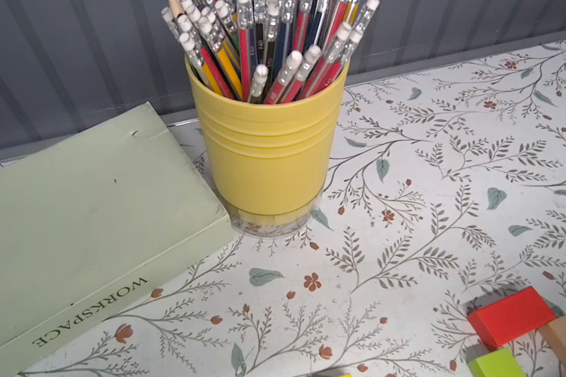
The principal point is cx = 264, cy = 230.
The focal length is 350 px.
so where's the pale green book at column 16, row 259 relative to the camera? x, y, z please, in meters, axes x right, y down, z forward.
-0.212, 0.021, 0.300
